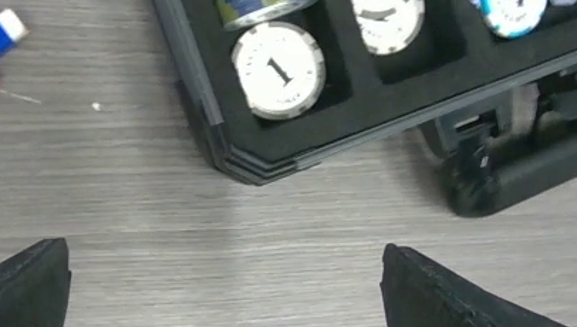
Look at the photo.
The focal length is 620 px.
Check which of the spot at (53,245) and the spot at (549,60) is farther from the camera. The spot at (549,60)
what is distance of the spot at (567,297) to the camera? About 33.2 cm
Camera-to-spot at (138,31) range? About 26.3 cm
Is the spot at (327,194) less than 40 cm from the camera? Yes
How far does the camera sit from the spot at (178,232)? About 26.8 cm
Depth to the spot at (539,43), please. About 26.5 cm
